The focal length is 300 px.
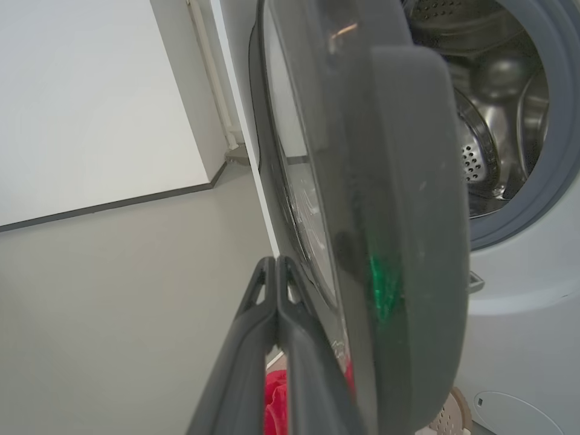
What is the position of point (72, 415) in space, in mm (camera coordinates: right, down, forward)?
(-430, 394, 541)

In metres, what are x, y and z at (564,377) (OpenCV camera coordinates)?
(0.283, 0.166, 0.315)

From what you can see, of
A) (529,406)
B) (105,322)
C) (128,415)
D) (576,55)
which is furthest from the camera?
(105,322)

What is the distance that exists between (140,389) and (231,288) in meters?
0.326

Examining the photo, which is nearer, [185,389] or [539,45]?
[539,45]

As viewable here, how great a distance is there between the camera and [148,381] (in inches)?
23.70

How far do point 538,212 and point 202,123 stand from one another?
1525 millimetres

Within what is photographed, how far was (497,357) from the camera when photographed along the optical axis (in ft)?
1.206

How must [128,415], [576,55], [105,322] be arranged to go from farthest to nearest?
[105,322], [128,415], [576,55]

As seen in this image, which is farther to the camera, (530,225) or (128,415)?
(128,415)

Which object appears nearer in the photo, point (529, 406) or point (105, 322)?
point (529, 406)

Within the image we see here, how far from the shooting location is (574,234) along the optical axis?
0.275 meters

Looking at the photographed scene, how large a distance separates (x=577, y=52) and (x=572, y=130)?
5.8 cm

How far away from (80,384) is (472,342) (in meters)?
0.753

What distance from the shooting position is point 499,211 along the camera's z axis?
31.3 centimetres

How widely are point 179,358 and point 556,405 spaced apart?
2.088 feet

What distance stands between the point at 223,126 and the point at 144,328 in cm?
136.1

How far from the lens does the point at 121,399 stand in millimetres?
569

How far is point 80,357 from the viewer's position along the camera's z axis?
676 mm

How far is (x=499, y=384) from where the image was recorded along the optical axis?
0.381 metres

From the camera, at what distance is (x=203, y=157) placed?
1.575m

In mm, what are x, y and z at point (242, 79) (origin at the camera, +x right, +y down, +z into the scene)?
(-66, -192, 407)

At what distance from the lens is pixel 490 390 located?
0.395 m
